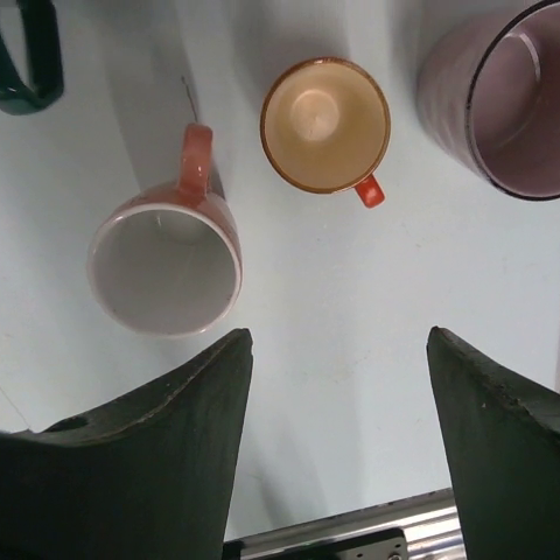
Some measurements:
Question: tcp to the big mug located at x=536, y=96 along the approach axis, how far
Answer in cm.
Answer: 18.3

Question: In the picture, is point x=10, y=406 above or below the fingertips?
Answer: below

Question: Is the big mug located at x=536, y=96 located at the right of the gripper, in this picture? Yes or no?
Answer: yes

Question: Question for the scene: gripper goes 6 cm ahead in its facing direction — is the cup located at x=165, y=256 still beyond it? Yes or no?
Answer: yes

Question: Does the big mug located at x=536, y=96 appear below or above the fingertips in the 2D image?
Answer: above

